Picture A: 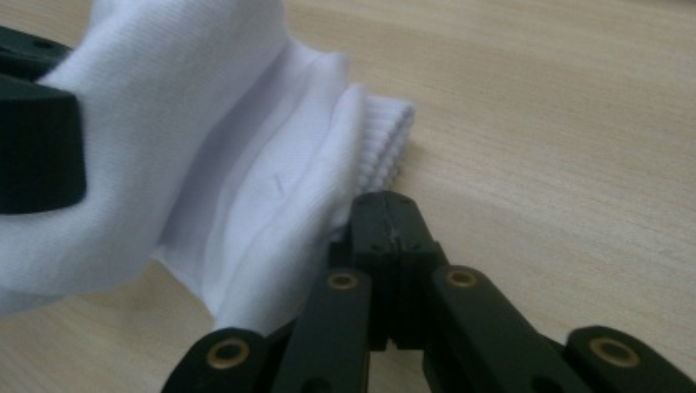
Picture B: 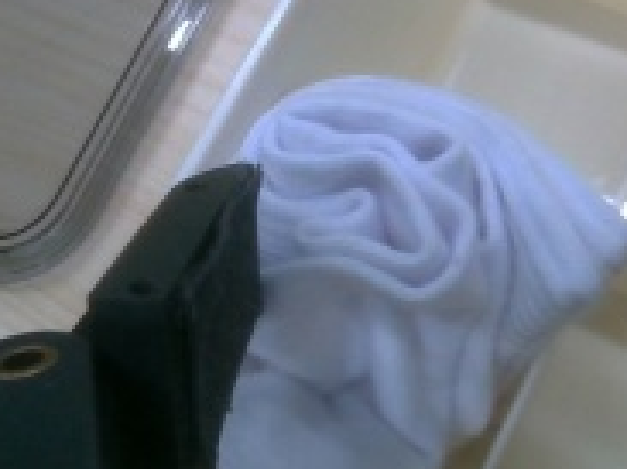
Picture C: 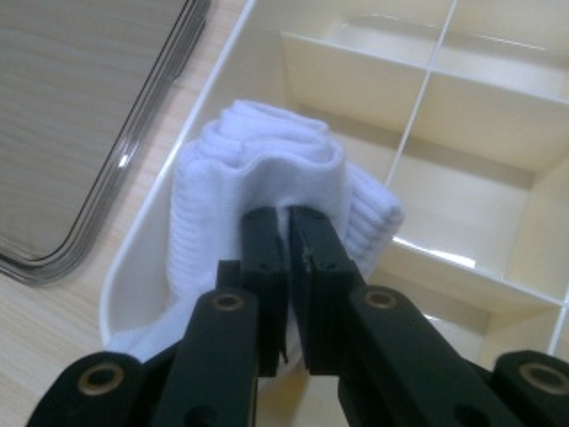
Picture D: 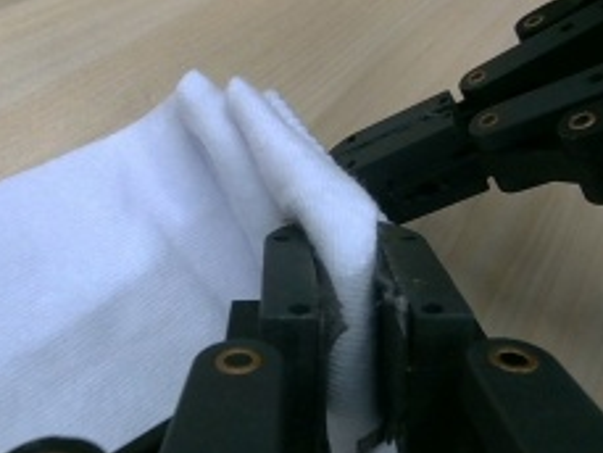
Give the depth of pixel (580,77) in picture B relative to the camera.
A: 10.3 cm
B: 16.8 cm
B
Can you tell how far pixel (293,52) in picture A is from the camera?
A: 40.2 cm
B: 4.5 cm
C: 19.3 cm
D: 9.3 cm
D
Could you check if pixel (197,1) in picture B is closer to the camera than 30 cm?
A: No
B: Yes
B
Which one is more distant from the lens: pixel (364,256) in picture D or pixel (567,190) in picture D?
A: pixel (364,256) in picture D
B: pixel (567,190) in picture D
B
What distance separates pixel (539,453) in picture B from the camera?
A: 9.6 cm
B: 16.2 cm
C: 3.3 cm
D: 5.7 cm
B
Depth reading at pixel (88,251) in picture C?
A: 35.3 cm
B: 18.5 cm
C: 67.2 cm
B
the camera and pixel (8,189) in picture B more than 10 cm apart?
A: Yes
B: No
A
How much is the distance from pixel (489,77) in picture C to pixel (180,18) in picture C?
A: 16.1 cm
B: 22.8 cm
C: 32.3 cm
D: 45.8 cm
A
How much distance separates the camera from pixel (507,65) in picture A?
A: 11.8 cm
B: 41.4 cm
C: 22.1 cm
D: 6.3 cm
A
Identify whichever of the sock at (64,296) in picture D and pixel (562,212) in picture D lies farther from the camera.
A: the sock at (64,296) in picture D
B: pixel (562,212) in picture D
B
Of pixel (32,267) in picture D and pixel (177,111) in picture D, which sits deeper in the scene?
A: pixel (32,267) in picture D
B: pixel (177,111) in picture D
B
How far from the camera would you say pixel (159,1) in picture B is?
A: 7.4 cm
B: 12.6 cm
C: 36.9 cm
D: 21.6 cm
D
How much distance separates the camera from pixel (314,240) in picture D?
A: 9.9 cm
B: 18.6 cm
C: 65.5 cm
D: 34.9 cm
A
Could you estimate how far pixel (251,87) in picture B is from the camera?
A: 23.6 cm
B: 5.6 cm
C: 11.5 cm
C
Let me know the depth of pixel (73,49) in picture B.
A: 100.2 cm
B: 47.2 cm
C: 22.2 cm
C
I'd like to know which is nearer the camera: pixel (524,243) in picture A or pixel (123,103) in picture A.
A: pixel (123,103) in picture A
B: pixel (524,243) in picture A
A
